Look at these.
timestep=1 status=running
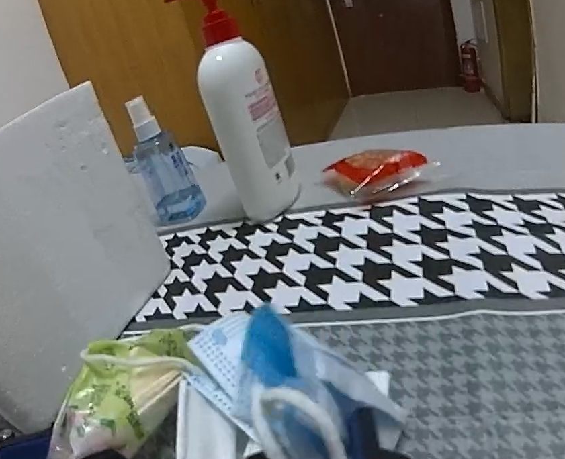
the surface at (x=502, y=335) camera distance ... 170 mm
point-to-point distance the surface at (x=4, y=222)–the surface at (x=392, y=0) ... 3720 mm
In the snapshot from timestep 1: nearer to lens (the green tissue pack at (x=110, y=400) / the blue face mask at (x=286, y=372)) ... the blue face mask
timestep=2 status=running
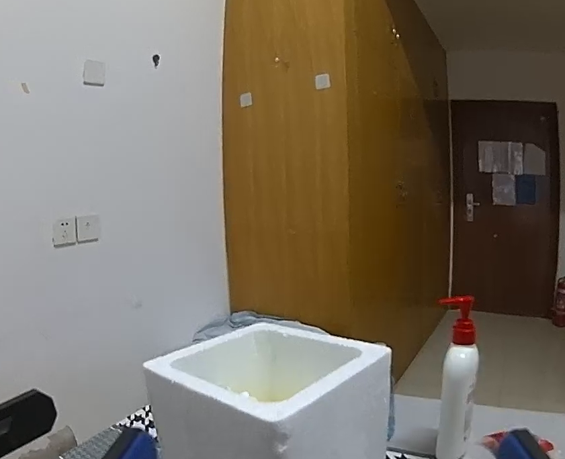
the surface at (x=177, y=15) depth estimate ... 1532 mm
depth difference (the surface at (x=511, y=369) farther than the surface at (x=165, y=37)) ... 752 mm
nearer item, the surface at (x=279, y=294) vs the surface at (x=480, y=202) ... the surface at (x=279, y=294)
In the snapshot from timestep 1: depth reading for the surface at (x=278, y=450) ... 84 mm
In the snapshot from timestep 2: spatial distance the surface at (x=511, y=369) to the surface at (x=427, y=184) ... 1381 mm
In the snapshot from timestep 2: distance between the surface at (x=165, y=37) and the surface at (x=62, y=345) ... 1200 mm
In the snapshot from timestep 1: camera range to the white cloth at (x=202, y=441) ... 145 mm
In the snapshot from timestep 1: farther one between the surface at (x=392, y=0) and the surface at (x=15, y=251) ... the surface at (x=392, y=0)
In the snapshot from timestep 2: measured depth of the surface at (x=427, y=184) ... 2734 mm
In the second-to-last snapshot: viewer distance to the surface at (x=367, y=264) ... 249 mm
